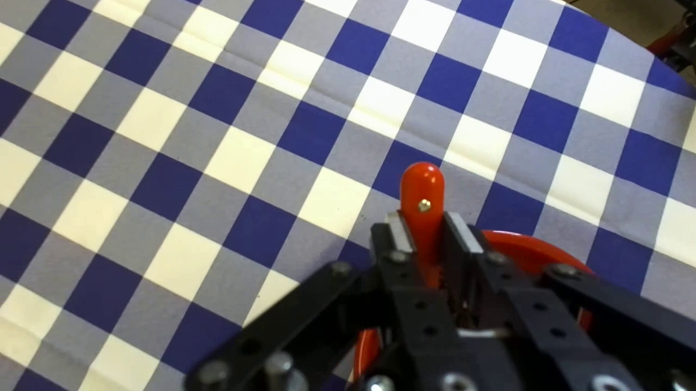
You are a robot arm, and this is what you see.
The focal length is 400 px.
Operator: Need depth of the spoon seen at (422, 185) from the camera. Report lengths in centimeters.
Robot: ~16.0 cm.
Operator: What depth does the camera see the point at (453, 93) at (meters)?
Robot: ~0.325 m.
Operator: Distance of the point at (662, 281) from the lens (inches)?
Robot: ~11.2 in.
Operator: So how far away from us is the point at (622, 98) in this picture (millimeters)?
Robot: ~321 mm.
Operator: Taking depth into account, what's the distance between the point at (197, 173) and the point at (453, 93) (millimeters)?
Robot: ~215 mm.
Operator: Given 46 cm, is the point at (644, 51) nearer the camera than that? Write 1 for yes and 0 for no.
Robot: 1
